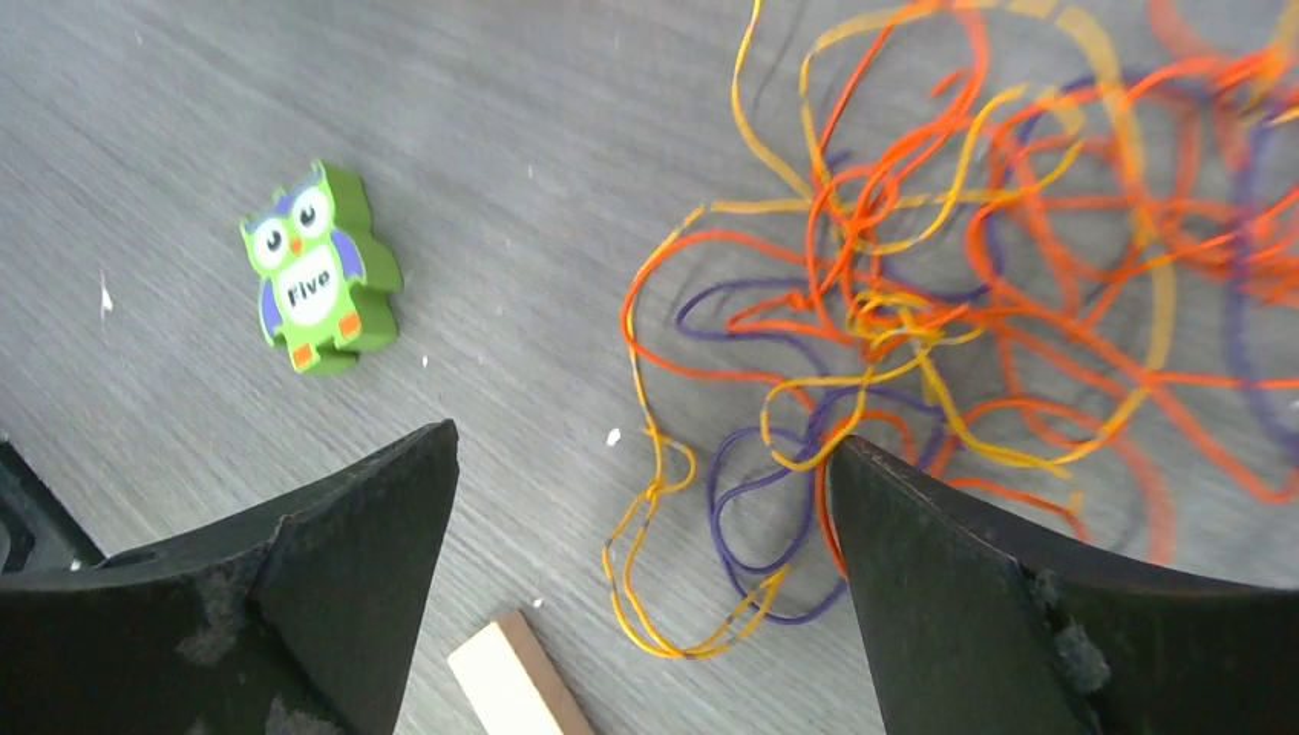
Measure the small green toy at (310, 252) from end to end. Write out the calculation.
Actual span ≈ 7.0 cm
Opposite edges: (283, 191), (356, 357)
Span in the image = √((356 − 283)² + (357 − 191)²) = 181 px
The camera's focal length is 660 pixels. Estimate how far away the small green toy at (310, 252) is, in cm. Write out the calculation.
Depth = focal length × actual span / span in the image = 660 × 7.0 / 181 = 25.5 cm
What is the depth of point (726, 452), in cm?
19.9
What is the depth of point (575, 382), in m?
0.219
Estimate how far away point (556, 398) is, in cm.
22.1
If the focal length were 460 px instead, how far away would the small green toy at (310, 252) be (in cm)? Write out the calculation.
Depth = focal length × actual span / span in the image = 460 × 7.0 / 181 = 17.8 cm
